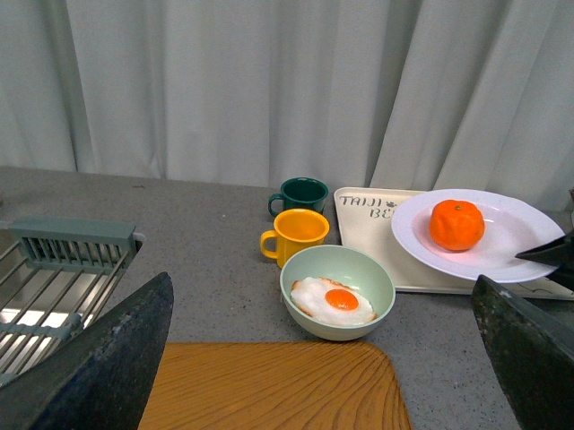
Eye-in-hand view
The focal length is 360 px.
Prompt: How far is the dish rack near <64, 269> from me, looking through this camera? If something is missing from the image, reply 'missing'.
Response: about 585 mm

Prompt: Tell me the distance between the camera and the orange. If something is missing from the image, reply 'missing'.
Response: about 507 mm

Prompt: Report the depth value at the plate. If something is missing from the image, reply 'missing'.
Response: about 551 mm

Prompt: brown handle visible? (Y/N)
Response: N

